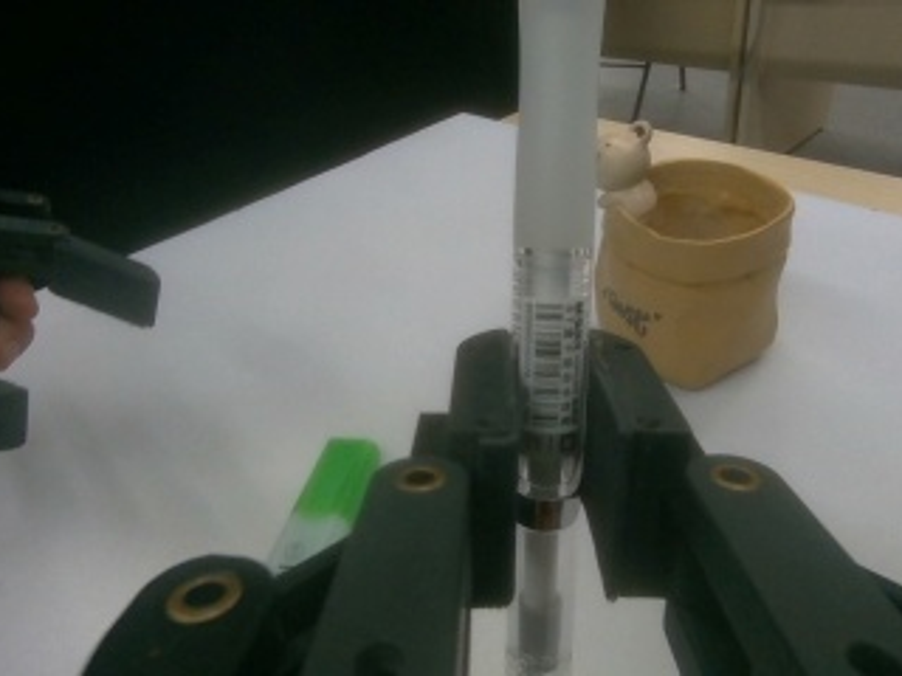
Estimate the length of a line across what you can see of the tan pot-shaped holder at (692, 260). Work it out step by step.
Physical span: about 10.2 cm
Edge pixels: (674, 383), (705, 162)
Span in pixels = sqrt((705 - 674)^2 + (383 - 162)^2) = 223 px
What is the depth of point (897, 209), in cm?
41.1
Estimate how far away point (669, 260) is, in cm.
23.8
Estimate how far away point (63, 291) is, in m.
0.236
